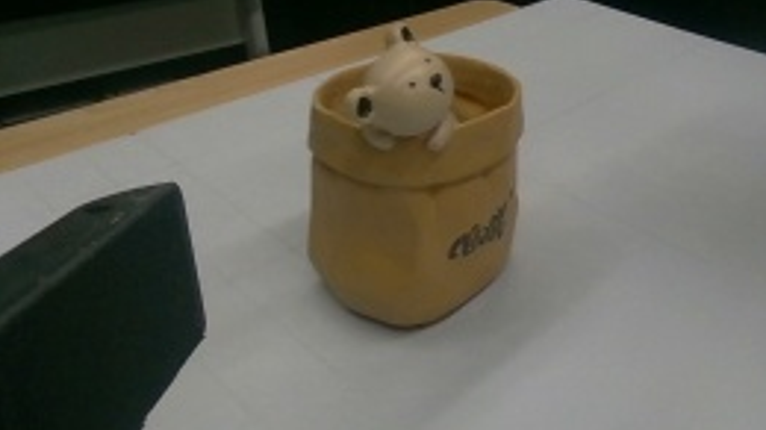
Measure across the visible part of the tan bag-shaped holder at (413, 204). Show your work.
True size ≈ 7.2 cm
Opposite edges: (313, 189), (514, 189)
Apparent size = 514 - 313 = 201 px
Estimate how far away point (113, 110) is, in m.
0.415
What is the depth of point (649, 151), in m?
0.359
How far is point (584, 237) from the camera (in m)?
0.292
